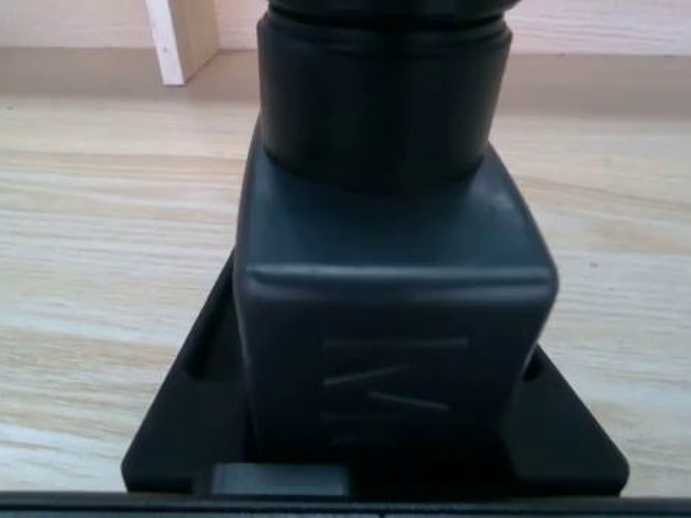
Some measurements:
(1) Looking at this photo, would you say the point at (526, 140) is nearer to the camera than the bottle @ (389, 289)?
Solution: no
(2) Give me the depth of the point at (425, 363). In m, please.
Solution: 0.061 m
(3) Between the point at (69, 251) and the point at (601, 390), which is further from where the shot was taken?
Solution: the point at (69, 251)
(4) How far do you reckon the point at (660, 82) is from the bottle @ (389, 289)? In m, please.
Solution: 0.383 m
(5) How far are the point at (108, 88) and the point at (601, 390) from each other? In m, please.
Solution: 0.376 m
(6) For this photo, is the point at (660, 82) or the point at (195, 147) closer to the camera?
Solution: the point at (195, 147)
